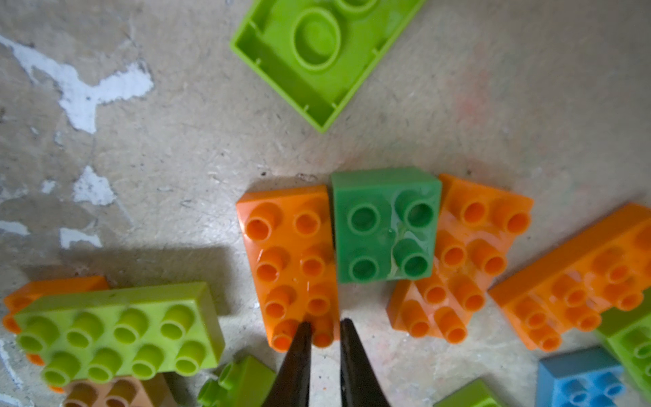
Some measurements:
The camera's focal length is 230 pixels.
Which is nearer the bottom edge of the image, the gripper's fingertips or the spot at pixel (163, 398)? the spot at pixel (163, 398)
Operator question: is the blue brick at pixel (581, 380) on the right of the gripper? yes
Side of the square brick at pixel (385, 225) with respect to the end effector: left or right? right
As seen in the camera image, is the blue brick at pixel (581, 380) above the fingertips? no
